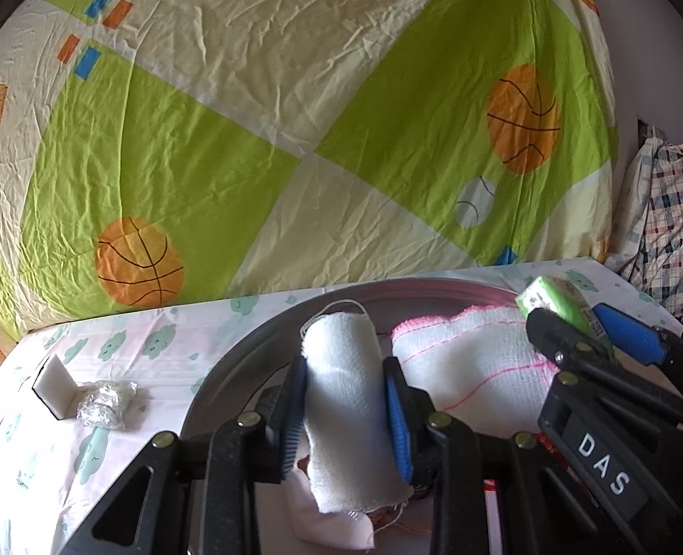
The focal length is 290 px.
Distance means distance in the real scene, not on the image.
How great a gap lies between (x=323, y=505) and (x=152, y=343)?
327 mm

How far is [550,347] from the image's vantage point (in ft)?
0.331

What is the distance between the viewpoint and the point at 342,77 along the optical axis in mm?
250

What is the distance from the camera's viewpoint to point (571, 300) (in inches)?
4.42

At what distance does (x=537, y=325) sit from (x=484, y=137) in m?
0.292

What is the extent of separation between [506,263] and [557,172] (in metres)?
0.168

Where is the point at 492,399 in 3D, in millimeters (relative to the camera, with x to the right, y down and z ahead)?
(72, 58, 116)

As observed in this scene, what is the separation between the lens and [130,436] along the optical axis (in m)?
0.179

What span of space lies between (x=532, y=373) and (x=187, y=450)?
140 mm

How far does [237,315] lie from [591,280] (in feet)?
1.687

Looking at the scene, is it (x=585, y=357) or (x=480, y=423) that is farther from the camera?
(x=480, y=423)

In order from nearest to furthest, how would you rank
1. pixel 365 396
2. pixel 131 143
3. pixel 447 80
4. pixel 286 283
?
pixel 365 396, pixel 131 143, pixel 447 80, pixel 286 283

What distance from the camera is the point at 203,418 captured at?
0.142 m

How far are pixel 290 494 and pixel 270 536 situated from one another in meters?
0.033

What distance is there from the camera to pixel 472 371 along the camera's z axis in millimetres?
132

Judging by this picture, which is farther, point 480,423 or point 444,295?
point 444,295

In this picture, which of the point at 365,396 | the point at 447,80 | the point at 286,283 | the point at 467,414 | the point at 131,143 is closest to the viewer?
the point at 365,396

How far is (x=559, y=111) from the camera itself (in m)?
0.278

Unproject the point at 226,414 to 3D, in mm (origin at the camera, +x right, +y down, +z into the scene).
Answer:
(-78, 91, 168)

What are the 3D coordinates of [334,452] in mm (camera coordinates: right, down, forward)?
(-2, 59, 85)

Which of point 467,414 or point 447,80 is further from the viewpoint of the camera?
point 447,80

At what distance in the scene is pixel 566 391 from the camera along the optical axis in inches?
2.31

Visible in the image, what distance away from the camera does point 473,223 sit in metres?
0.360
